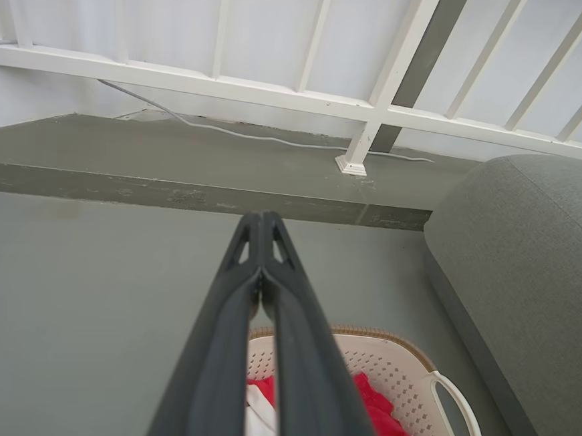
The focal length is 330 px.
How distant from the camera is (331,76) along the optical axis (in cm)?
95.9

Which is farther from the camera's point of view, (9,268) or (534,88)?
(534,88)

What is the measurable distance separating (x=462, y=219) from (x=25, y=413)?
2.367 ft

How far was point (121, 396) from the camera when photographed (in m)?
0.421

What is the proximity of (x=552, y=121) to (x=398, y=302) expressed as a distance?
2.502ft

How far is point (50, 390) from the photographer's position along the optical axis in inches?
15.61

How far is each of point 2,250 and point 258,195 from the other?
0.496 metres

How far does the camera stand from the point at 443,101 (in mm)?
1023

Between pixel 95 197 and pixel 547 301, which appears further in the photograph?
pixel 95 197

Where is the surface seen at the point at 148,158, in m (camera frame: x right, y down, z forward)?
(-0.320, -0.133, 0.695)

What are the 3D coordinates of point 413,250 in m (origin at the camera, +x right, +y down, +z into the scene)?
(0.292, 0.076, 0.833)

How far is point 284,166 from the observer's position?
821 millimetres

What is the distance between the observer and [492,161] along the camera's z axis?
0.606m

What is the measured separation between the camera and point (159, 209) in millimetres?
687

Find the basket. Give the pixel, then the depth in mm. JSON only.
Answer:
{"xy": [403, 367], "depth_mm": 467}

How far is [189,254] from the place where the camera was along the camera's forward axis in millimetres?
627

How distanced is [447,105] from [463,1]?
0.290 m
